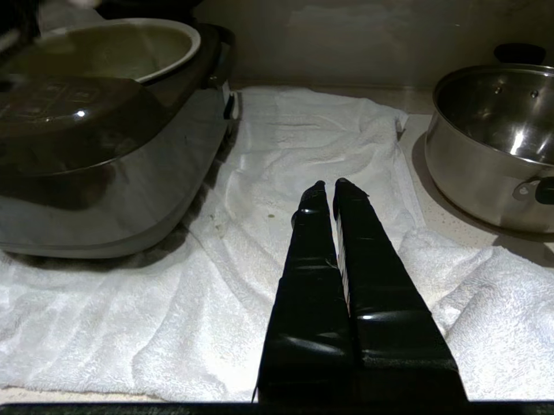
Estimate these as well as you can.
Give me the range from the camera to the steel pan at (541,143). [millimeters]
about 515 millimeters
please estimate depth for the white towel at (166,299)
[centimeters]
about 39.3 centimeters
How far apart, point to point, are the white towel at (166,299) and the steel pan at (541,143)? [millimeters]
about 549 millimeters
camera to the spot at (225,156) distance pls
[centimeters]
about 55.4 centimeters
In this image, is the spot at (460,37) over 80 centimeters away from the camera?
no
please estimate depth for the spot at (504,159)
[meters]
about 0.387 meters
